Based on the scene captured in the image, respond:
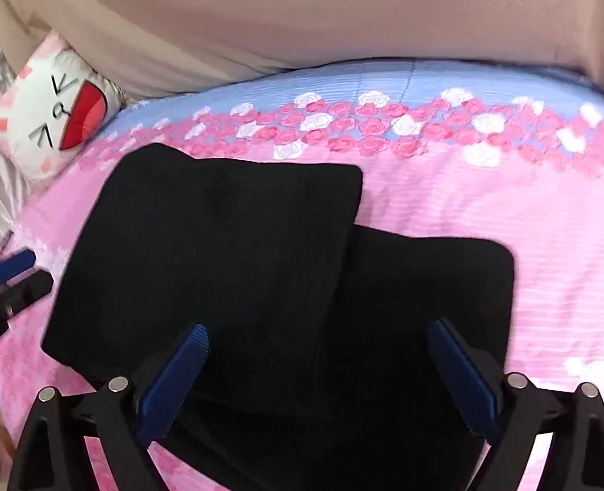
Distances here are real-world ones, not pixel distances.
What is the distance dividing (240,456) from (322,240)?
126 millimetres

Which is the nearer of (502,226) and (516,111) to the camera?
(502,226)

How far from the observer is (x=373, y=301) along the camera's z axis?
0.146m

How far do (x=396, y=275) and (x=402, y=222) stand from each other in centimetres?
8.4

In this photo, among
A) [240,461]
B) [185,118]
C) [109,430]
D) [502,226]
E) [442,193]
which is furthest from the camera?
[185,118]

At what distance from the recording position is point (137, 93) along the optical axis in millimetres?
541

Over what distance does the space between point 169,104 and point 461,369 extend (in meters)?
0.630

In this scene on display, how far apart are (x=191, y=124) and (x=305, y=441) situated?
1.476ft

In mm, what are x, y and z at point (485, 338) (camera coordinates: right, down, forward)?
(92, 48, 123)

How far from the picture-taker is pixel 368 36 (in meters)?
0.294

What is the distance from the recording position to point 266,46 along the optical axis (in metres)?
0.349

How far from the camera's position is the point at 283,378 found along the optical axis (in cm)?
13.3

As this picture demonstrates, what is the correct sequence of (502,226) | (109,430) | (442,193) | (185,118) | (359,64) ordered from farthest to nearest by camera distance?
(185,118), (359,64), (442,193), (502,226), (109,430)

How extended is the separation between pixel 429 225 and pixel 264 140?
0.699 feet

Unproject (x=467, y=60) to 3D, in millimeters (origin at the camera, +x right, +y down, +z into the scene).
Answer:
(225, -256, 299)

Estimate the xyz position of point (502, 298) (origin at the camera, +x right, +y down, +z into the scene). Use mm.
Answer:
(109, 29, 132)

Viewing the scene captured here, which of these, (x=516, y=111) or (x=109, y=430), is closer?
(x=109, y=430)

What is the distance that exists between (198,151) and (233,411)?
1.078ft

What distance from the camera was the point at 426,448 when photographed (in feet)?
0.324

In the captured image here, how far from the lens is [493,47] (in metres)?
0.246

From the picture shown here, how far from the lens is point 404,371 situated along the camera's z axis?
12.2cm

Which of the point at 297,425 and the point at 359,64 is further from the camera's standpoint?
the point at 359,64

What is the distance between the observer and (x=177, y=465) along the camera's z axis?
0.144 m
